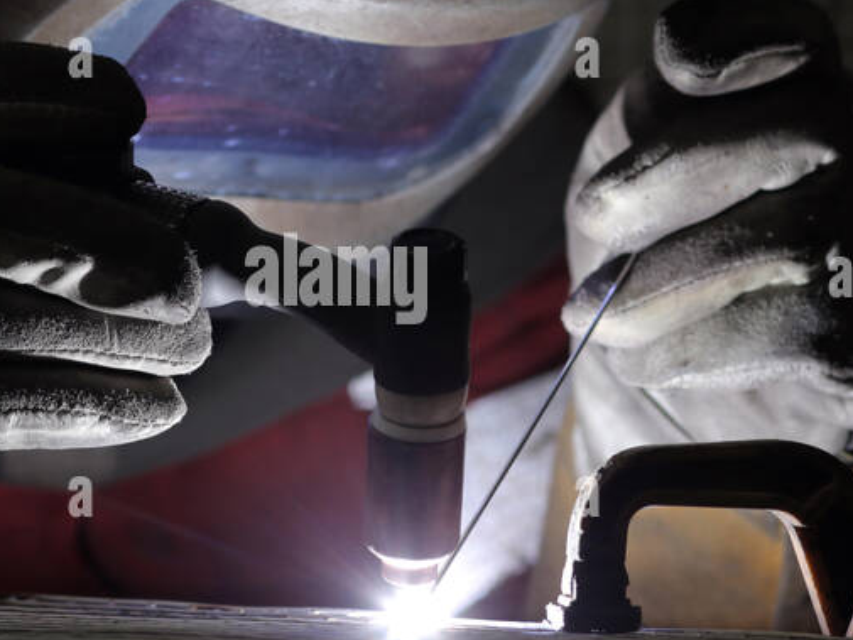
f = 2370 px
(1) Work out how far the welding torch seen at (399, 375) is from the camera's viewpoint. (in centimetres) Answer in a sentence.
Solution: The welding torch seen at (399, 375) is at a depth of 52.8 centimetres.
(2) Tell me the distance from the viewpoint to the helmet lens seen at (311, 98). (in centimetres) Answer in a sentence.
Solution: Relative to the camera, the helmet lens seen at (311, 98) sits at a depth of 65.7 centimetres.
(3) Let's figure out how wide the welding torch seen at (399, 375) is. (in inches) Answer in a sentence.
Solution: A gripper closing on the welding torch seen at (399, 375) needs an opening of about 1.0 inches.
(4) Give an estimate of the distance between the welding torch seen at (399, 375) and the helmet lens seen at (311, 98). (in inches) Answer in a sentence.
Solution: The distance separating the welding torch seen at (399, 375) and the helmet lens seen at (311, 98) is roughly 6.0 inches.
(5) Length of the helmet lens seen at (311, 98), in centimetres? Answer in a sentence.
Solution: Judging from the image, the helmet lens seen at (311, 98) is about 12.2 centimetres long.
